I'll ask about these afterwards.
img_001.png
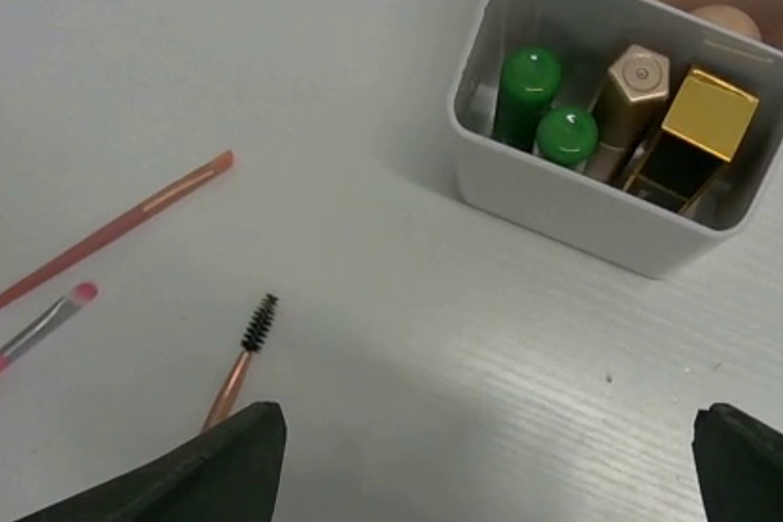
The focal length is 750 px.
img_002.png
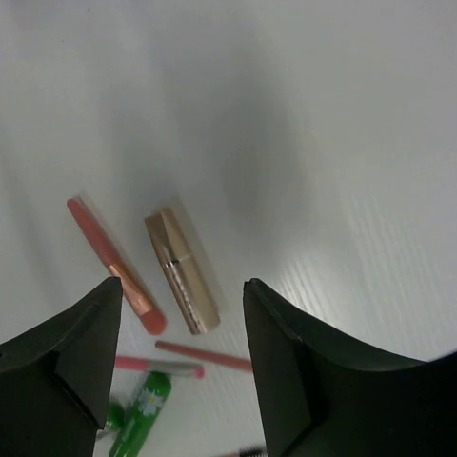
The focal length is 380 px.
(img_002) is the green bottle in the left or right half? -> Left.
